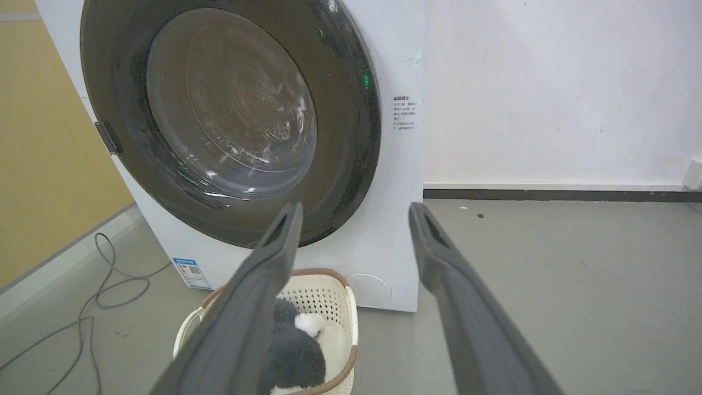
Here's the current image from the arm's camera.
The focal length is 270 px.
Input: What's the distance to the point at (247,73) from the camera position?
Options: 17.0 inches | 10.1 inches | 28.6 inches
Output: 17.0 inches
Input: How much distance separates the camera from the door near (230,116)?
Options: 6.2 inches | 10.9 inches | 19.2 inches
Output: 19.2 inches
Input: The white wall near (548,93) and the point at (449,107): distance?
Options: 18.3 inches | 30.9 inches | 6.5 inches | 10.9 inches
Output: 10.9 inches
